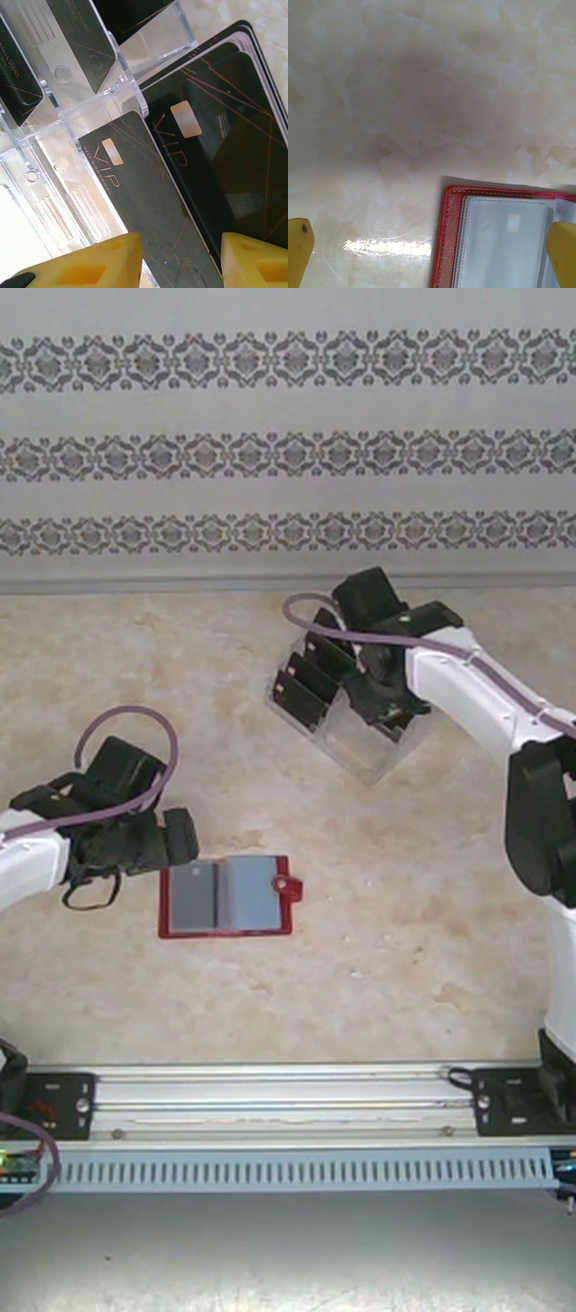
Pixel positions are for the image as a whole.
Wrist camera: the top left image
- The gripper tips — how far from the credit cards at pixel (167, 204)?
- 0.6 inches
